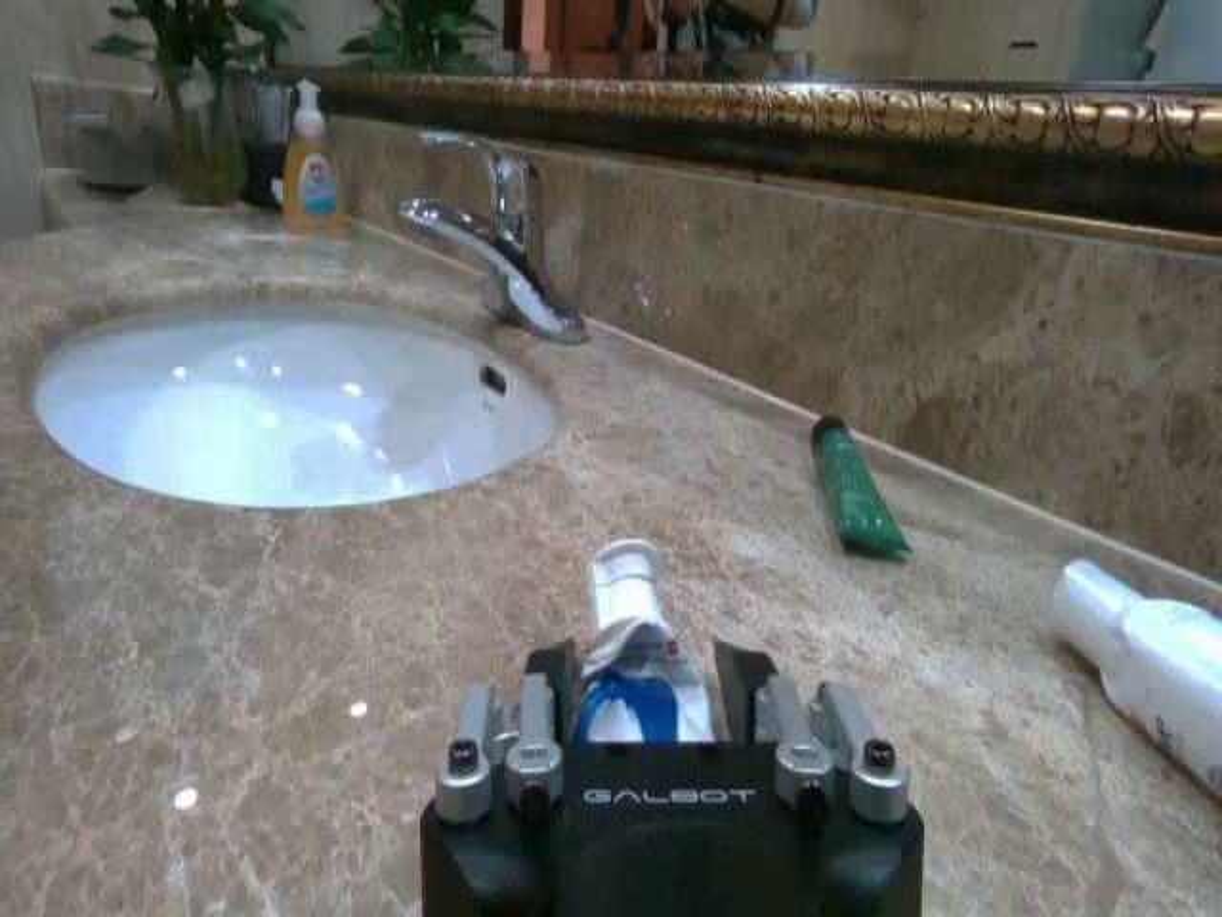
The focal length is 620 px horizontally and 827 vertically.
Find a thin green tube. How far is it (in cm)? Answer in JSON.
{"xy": [854, 491], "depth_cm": 33.5}
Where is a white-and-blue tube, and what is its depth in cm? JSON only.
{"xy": [629, 660], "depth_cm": 19.5}
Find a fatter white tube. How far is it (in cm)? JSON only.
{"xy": [1150, 665], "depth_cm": 22.0}
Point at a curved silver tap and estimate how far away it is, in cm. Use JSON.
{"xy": [491, 235], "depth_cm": 56.5}
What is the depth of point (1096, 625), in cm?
24.2
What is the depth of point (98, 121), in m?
1.00
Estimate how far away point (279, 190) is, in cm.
103.4
